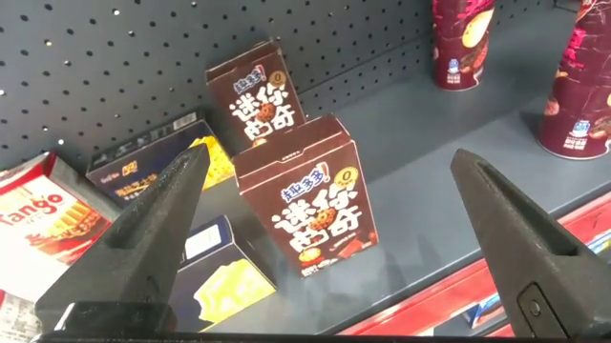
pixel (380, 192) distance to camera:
38.0 cm
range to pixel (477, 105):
43.0 cm
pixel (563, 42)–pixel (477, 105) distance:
18.7 cm
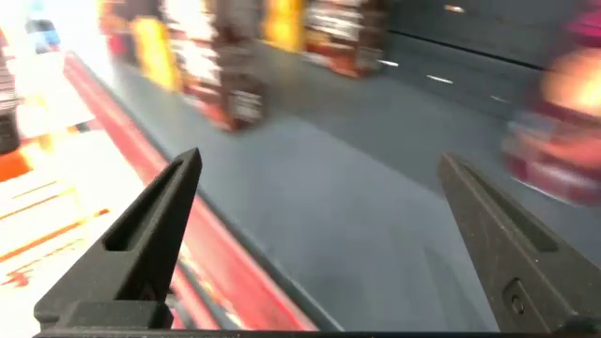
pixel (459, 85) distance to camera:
39.1 cm
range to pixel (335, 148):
31.0 cm
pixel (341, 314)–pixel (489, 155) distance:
22.0 cm
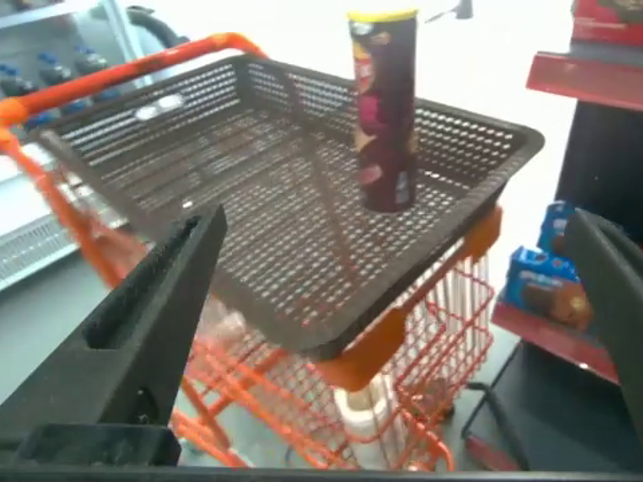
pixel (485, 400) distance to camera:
98.1 cm
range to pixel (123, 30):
129.7 cm
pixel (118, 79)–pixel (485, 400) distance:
93.7 cm
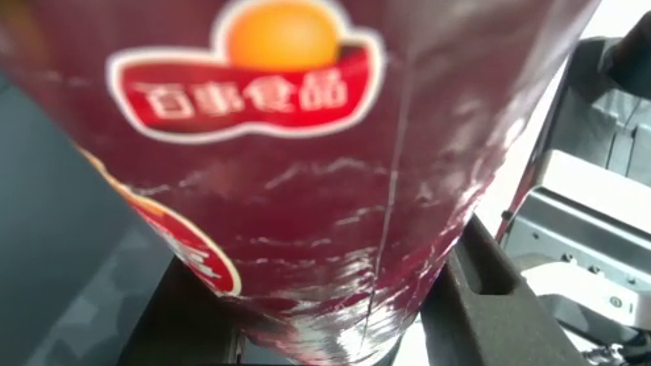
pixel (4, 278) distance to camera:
24.5 cm
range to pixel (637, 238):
41.9 cm
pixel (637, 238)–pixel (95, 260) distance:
45.3 cm
